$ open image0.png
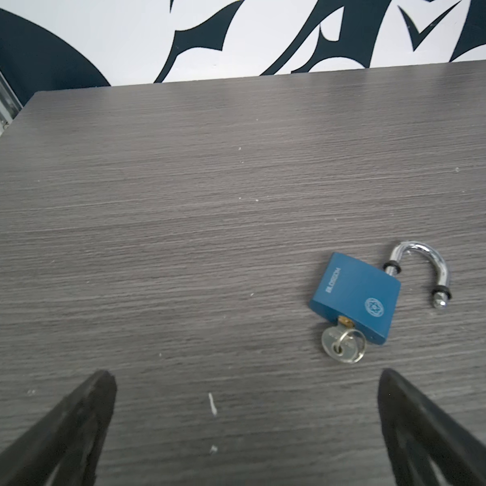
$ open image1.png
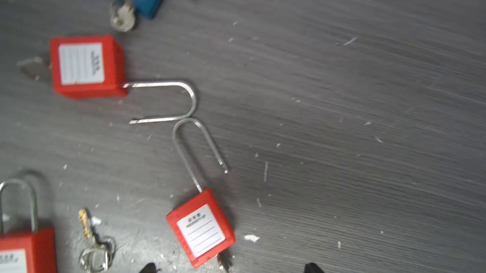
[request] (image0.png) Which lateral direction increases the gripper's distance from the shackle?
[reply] Left.
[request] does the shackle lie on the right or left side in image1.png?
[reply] Left.
